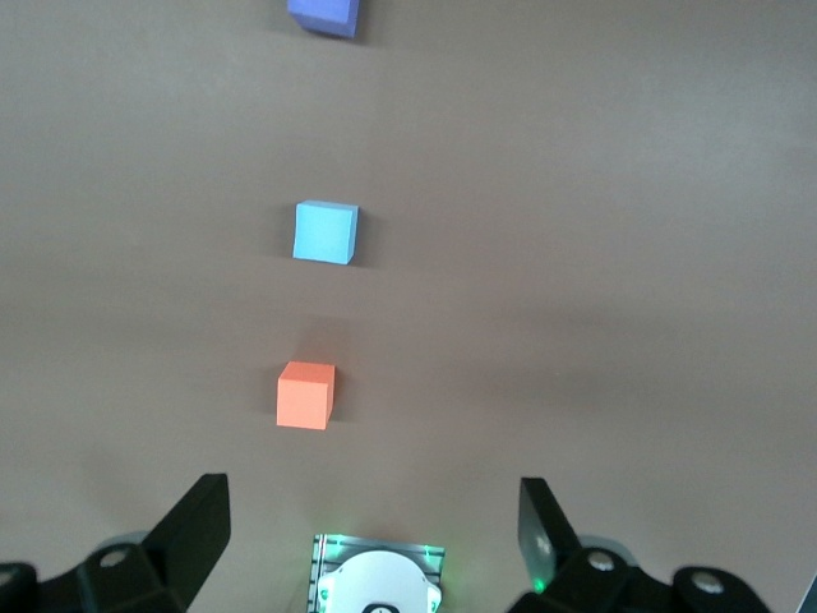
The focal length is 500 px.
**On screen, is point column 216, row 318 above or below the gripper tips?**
Above.

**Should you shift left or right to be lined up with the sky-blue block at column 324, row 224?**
Left.

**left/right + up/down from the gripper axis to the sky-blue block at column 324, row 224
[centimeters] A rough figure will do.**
Left 8 centimetres, up 11 centimetres.

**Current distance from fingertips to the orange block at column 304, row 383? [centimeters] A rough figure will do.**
~45 centimetres.

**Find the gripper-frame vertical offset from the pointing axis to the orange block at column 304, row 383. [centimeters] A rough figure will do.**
Down 8 centimetres.

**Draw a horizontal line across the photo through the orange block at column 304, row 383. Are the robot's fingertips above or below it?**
Below.

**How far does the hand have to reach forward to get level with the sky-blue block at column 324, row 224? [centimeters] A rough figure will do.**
~39 centimetres.

